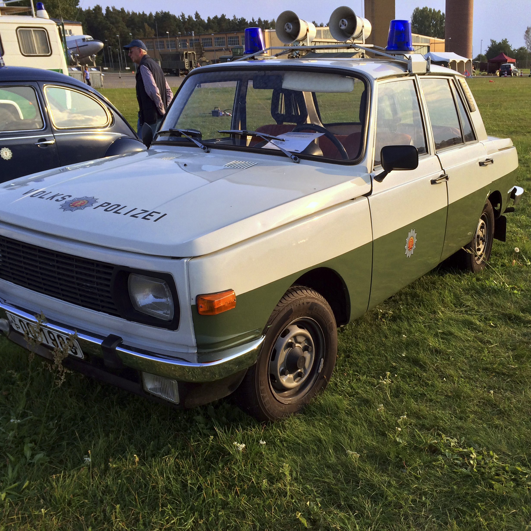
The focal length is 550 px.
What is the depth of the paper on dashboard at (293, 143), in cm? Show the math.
Edges: (262, 148), (324, 133)
True size ≈ 40.2 cm
Size in pixels = √((324 − 262)² + (148 − 133)²) = 64 px
Depth = focal length × true size / size in pixels = 550 × 40.2 / 64 = 345.5 cm
